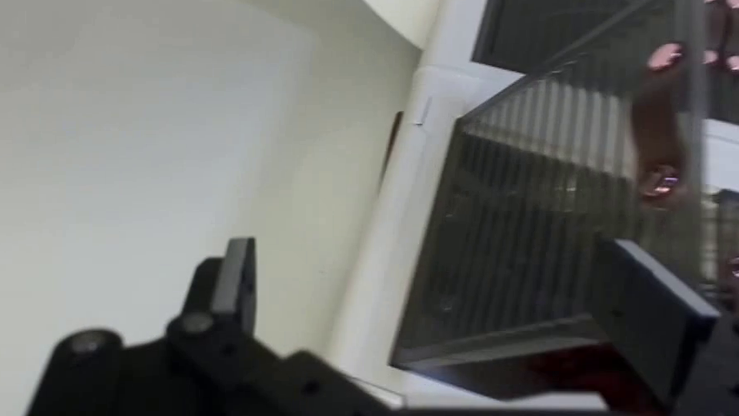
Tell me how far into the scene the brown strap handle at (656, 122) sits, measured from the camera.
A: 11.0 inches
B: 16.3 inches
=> A
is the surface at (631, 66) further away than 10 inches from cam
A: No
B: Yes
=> B
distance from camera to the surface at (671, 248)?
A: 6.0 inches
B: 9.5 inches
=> B
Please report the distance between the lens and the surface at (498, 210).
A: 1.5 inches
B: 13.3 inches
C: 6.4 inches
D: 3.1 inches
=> B
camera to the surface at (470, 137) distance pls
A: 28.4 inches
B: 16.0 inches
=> B
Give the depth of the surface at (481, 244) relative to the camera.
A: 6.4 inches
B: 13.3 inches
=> B
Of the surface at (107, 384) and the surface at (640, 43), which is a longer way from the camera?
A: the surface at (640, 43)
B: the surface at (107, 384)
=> A
